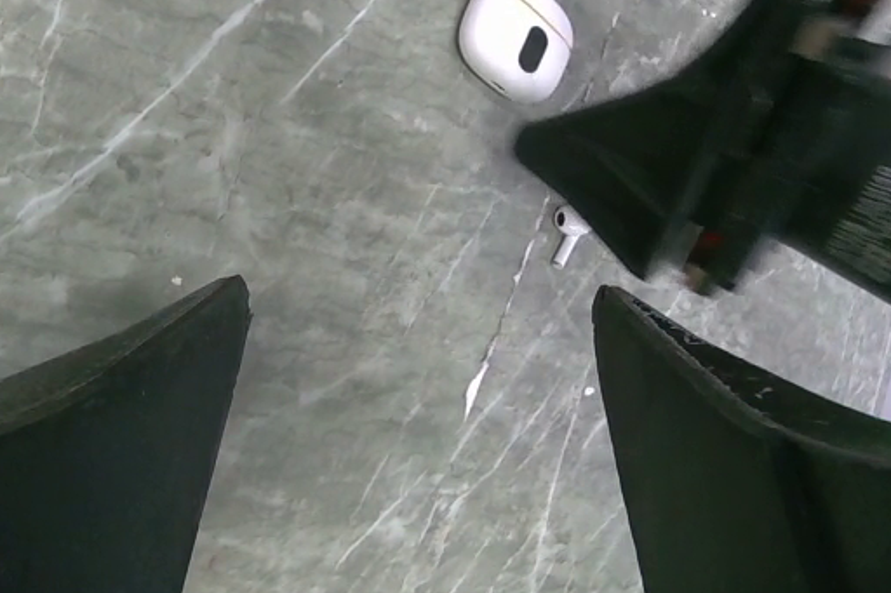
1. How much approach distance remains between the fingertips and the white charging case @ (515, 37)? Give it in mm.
145 millimeters
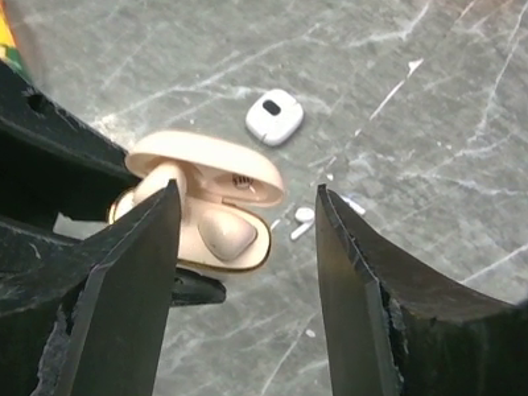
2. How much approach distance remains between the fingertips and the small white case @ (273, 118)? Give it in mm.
245 millimeters
